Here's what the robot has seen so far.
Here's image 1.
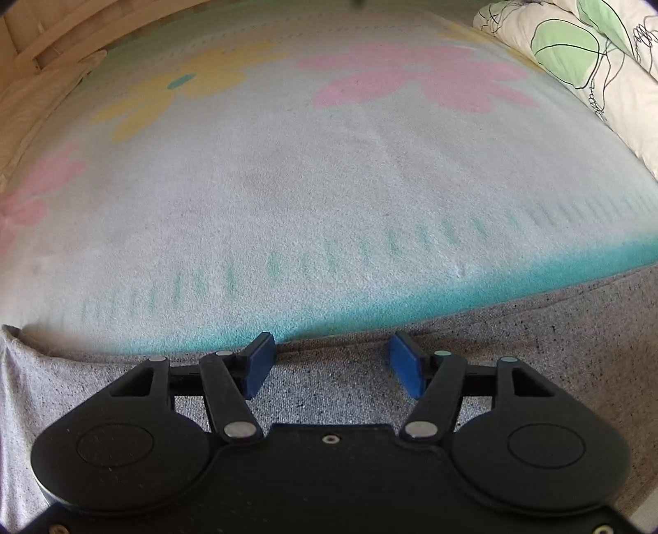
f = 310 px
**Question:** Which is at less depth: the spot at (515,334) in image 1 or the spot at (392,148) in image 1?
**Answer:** the spot at (515,334) in image 1

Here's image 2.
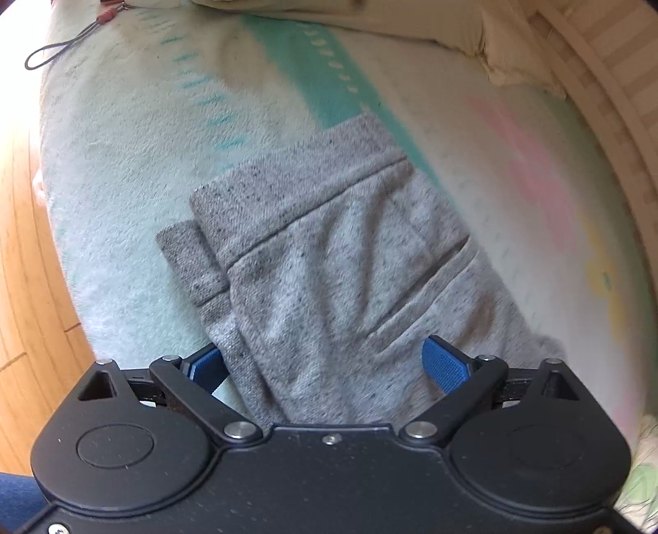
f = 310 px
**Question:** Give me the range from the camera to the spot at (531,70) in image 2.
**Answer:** 0.579 m

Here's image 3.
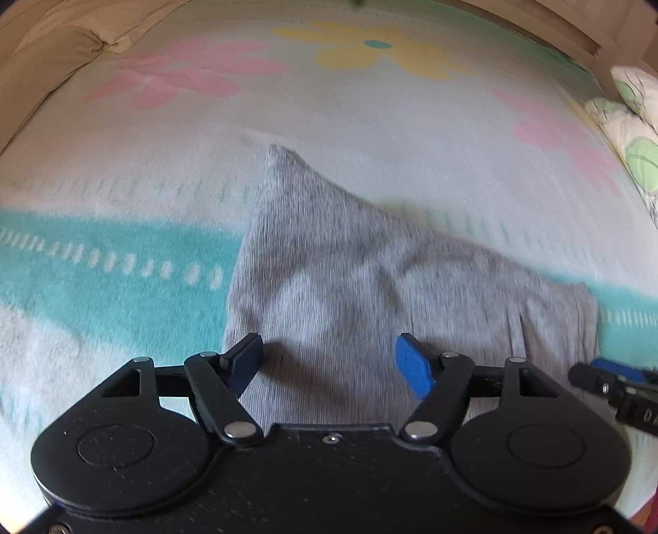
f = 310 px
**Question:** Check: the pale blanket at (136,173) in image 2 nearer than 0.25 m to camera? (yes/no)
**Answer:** yes

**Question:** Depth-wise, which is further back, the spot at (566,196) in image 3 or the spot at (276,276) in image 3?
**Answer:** the spot at (566,196) in image 3

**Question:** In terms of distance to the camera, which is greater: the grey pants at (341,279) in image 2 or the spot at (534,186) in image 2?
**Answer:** the spot at (534,186) in image 2

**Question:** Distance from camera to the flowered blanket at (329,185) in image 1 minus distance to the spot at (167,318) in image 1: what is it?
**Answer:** 0.044 m

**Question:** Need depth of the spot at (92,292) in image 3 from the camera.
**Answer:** 0.166 m

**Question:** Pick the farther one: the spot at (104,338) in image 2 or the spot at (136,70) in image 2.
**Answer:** the spot at (136,70) in image 2

